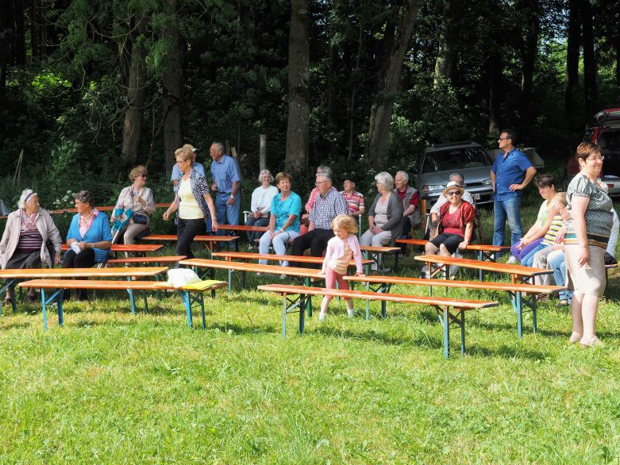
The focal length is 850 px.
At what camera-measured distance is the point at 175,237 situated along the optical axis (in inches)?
466

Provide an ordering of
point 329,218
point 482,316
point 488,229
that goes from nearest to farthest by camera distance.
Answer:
1. point 482,316
2. point 329,218
3. point 488,229

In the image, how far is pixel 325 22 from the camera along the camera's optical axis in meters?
25.2

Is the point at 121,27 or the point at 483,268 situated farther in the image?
the point at 121,27

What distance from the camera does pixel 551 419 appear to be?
546 cm

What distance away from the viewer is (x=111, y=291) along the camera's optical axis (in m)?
10.6

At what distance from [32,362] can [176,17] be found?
9.12 meters

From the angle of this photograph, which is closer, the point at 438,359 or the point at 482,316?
the point at 438,359

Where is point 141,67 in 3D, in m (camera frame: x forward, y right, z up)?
(16.83, -3.32, 3.26)

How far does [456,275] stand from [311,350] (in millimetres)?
4357

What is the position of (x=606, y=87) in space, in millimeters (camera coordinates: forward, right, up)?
(35466, 12312, 6024)

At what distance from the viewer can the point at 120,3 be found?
48.1 ft

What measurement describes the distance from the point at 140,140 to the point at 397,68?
6.13 m

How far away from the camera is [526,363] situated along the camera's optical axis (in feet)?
22.2

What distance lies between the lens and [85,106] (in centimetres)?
2237

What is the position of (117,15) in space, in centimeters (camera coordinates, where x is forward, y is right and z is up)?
(1476, -333, 375)

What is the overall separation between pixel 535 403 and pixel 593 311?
171 cm

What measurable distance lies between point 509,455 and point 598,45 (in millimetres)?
30055

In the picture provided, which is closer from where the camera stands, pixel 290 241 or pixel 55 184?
pixel 290 241

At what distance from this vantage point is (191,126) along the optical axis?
2332cm

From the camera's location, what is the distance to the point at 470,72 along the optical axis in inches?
1226

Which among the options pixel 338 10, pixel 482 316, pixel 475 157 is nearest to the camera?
pixel 482 316

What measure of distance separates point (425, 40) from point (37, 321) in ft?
71.1
